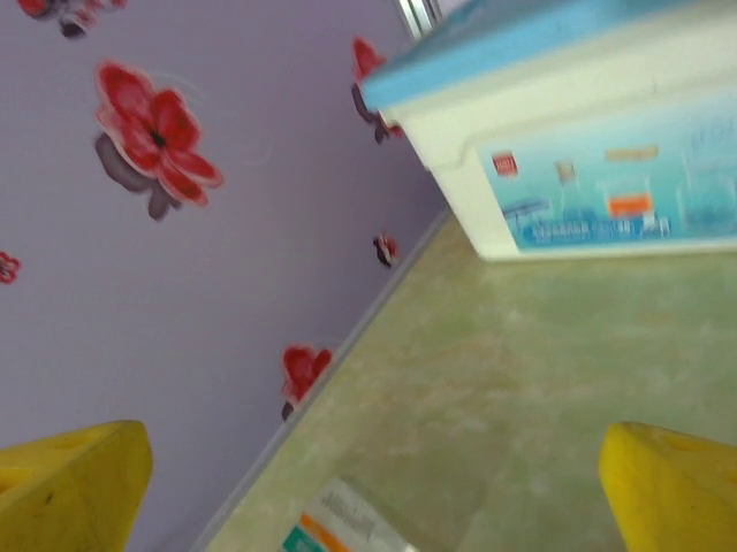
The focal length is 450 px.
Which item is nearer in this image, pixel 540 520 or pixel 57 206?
pixel 540 520

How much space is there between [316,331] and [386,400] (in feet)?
0.51

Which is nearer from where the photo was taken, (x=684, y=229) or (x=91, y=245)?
(x=684, y=229)

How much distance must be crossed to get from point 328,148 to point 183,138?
6.13 inches

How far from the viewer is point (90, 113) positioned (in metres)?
0.32

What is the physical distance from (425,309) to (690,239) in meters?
0.20

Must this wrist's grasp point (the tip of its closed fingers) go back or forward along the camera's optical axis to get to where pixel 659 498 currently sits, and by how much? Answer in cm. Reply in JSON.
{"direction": "back", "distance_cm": 1.9}

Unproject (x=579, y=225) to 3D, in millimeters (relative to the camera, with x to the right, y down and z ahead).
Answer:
(150, -35, 321)

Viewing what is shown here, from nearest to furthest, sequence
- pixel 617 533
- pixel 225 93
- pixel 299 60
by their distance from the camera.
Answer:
1. pixel 617 533
2. pixel 225 93
3. pixel 299 60

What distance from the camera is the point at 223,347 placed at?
0.39m

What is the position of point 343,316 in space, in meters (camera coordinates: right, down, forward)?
(-0.027, 0.045, 0.490)

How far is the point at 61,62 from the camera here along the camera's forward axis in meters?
0.30

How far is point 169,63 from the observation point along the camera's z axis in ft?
1.17

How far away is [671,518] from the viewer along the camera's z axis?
0.07 metres

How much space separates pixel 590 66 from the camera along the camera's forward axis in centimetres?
24.0

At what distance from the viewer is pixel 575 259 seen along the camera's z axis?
1.153 ft

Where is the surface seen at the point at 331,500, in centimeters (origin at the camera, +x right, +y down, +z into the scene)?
(-2.2, 13.4, 26.7)

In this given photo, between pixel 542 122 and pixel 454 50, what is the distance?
7.0 centimetres

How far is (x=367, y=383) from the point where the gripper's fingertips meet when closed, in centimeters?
26.2

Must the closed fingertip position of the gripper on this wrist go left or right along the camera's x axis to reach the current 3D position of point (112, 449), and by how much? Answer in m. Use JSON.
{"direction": "left", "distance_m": 0.048}

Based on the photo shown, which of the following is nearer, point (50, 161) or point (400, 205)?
point (50, 161)

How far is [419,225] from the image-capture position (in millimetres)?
582

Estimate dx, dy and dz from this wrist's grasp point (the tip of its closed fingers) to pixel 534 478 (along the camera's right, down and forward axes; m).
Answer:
(0.085, 0.076, 0.138)

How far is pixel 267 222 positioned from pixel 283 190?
3.7 cm

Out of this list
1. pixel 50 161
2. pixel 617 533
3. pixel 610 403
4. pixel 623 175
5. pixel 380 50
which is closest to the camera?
pixel 617 533

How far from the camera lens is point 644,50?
0.734 ft

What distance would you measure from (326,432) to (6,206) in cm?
25.9
